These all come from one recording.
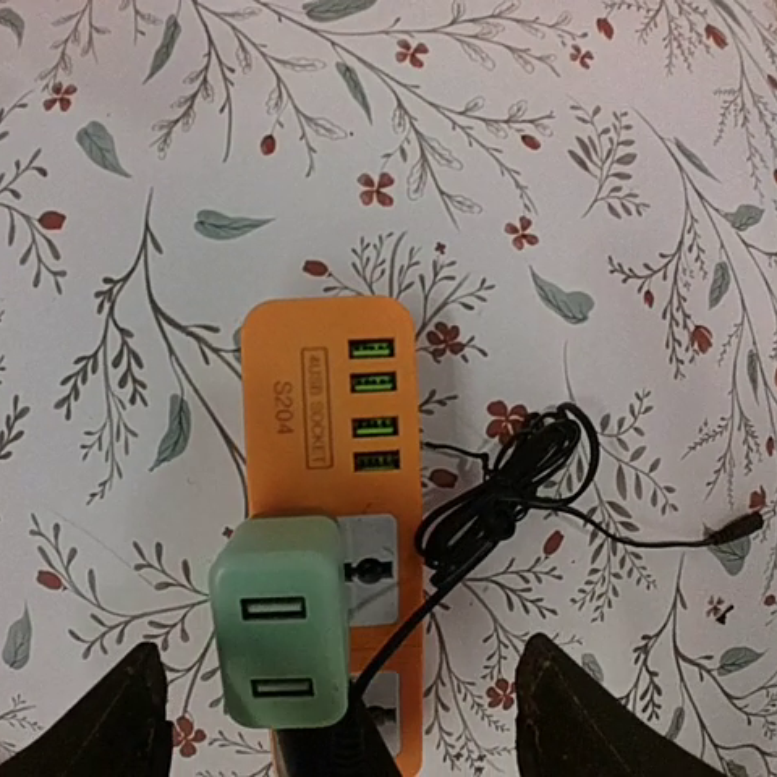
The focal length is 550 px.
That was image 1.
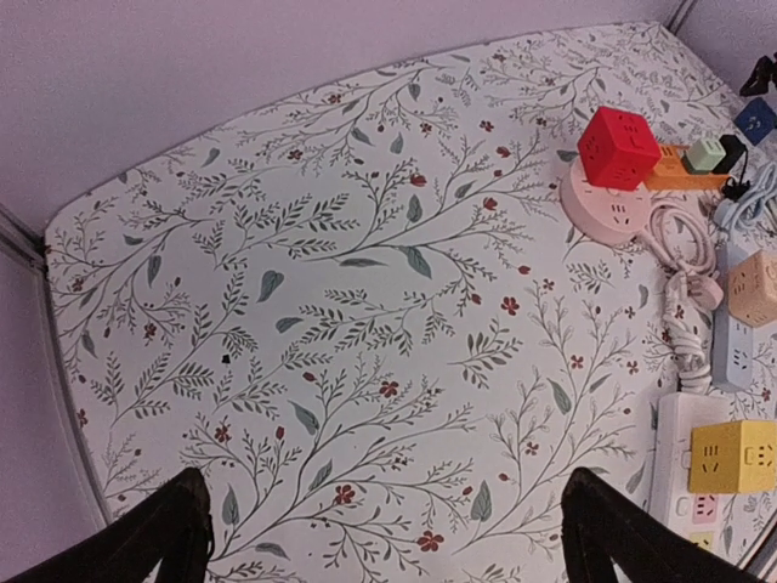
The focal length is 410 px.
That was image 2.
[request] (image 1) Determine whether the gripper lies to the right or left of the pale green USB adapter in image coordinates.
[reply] right
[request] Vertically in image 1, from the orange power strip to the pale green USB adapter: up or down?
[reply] down
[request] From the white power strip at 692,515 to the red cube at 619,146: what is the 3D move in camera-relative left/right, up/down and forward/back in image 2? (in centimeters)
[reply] 5.4 to the left, 32.6 up, 6.9 forward
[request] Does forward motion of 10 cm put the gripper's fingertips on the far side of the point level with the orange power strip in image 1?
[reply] Yes.
